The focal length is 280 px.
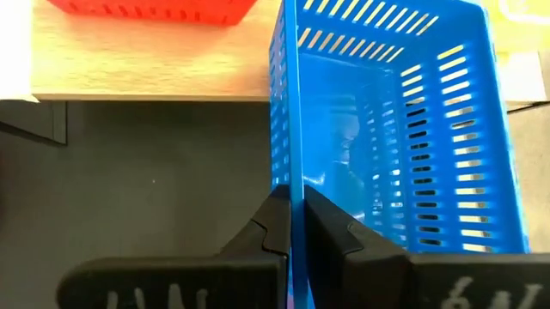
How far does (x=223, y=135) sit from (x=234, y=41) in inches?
6.13

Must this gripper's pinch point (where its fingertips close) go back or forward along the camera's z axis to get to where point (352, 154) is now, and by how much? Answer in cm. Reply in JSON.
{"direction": "forward", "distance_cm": 7.2}

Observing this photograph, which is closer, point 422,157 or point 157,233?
point 422,157

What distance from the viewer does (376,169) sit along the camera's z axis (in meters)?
0.184

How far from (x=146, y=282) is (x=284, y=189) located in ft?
0.225

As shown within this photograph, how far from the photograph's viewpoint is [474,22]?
15.3 centimetres

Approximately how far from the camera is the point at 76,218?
263 millimetres

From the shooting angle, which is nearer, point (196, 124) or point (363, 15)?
point (363, 15)

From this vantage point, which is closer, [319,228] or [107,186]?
[319,228]

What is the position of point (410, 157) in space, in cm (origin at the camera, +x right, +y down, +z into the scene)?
(9.1, 0.2, 18.5)

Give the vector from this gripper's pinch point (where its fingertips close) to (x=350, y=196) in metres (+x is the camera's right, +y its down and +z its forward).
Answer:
(0.038, 0.008, 0.067)

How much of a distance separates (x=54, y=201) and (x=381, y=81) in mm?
304

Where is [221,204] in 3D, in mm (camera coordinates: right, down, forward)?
(-55, 54, 300)

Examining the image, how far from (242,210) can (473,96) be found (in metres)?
0.228

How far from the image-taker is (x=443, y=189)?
16.5 cm

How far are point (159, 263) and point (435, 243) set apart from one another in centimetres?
17.7

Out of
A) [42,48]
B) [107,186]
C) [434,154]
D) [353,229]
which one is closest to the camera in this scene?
[353,229]

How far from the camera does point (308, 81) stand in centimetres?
18.1

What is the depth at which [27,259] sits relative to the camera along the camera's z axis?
0.249 m

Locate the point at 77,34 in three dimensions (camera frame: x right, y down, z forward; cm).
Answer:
(-10.0, -6.1, 14.2)

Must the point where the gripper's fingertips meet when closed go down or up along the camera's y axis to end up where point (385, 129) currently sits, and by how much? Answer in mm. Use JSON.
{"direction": "up", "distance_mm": 36}

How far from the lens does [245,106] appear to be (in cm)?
32.0

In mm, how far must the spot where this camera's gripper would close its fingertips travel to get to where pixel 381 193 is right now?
95

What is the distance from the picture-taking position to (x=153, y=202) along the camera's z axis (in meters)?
0.282

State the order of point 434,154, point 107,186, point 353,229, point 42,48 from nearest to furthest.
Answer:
point 353,229
point 42,48
point 434,154
point 107,186

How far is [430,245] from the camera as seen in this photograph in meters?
0.169

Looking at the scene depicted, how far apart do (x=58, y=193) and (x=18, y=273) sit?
0.074 meters
